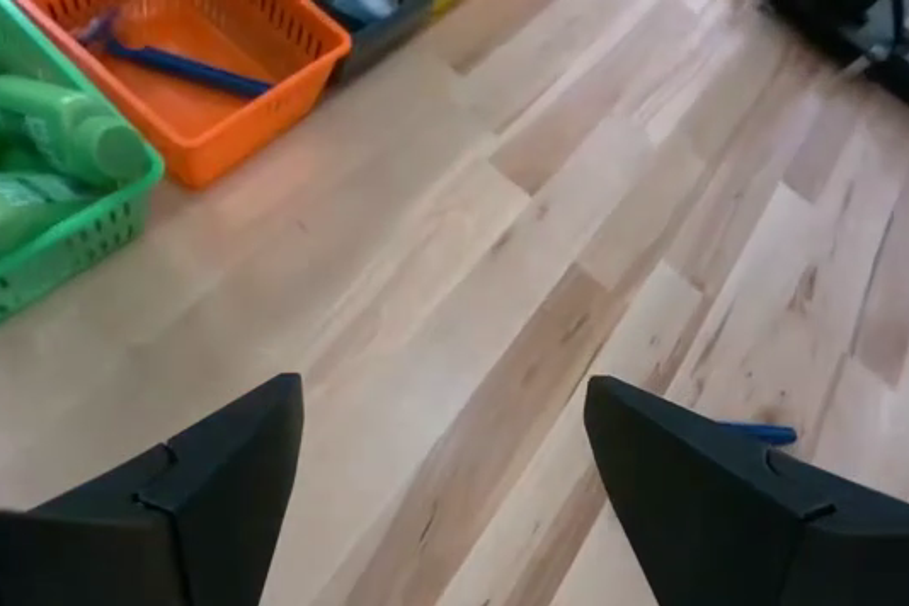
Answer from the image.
The orange bin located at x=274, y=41 is on the left or the right of the end effector? Reply in plain English. Easy: left.
What is the depth value of the orange bin? Use centimeters. Reply in plain English. Close to 31.9 centimeters.
how far is the orange bin off the gripper line vertically in the hand cam
Use centimeters. Reply in plain English. Target offset 9.4 centimeters up.
